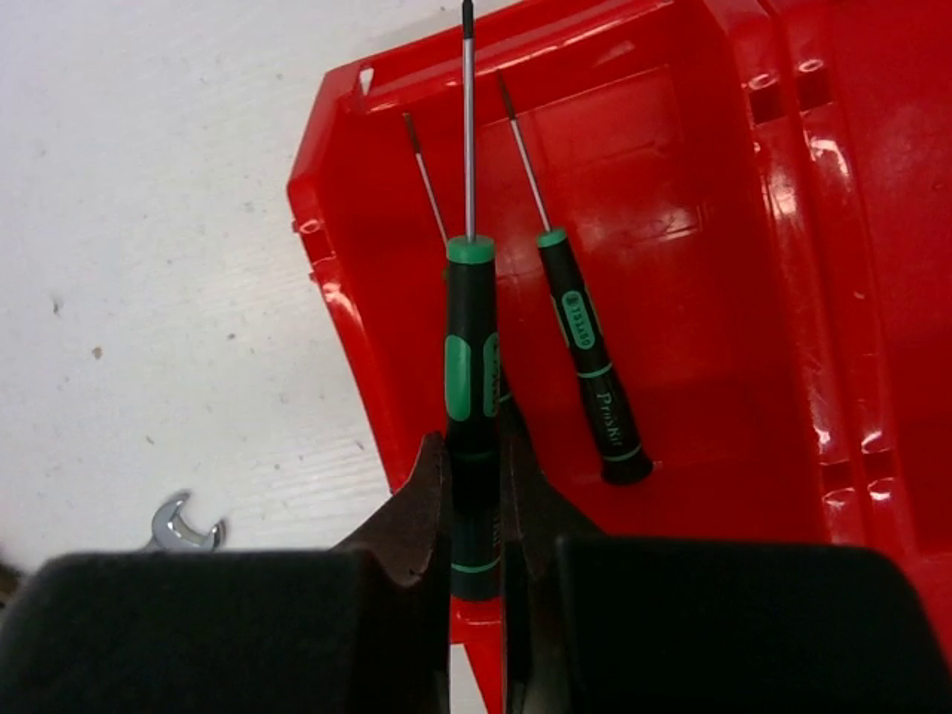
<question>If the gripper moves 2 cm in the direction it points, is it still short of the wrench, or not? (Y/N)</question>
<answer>Y</answer>
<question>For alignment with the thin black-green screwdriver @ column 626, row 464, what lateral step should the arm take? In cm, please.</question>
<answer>5.5 cm right</answer>
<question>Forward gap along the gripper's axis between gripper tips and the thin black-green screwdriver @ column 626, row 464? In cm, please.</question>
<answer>3.3 cm</answer>
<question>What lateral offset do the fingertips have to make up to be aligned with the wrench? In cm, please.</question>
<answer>15.0 cm left</answer>
